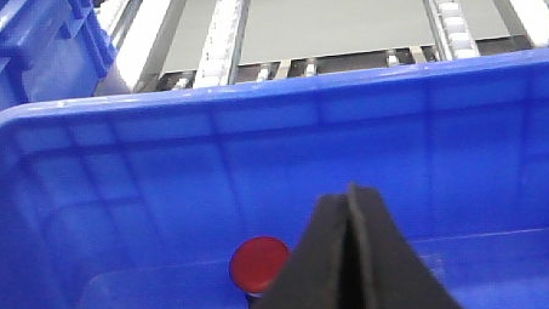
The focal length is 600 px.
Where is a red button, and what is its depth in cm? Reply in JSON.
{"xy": [261, 257], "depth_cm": 37.7}
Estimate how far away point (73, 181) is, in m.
0.412
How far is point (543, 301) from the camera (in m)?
0.415
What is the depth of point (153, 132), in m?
0.389
